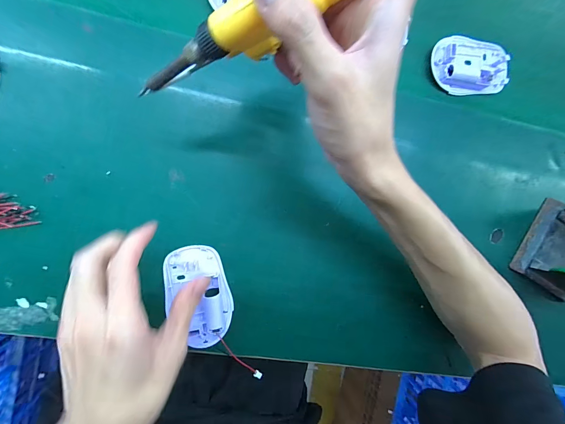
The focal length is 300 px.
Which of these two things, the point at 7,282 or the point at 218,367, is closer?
the point at 7,282

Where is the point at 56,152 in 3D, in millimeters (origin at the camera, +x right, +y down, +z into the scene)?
(-209, -54, 274)

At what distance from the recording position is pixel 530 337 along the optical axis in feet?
0.85

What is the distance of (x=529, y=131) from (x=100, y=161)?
0.46 metres

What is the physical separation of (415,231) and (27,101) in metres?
0.34

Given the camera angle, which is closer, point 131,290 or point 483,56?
point 131,290

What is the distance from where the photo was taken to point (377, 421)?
83.7cm

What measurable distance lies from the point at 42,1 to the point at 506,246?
21.01 inches

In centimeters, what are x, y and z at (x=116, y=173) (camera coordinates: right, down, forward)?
(-15.6, -3.6, 28.0)

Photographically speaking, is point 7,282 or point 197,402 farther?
point 197,402

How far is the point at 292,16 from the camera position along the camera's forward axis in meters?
0.13

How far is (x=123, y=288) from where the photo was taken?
0.20m

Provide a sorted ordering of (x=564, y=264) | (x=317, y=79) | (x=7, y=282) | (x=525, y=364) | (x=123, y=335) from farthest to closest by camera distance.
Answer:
(x=564, y=264) > (x=7, y=282) > (x=525, y=364) > (x=123, y=335) > (x=317, y=79)

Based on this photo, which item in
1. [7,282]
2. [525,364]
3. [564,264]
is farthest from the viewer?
[564,264]

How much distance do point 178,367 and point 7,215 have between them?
0.673 ft

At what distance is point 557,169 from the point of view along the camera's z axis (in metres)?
0.34

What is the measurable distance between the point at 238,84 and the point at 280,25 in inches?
6.69

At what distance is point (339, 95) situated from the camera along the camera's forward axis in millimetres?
144

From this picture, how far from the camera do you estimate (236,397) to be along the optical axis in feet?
1.18

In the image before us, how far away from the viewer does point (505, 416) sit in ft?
0.74

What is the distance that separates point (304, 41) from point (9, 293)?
1.087 ft

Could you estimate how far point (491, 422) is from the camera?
226mm

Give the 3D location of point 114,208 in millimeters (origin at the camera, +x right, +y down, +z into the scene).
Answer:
(-159, -3, 281)
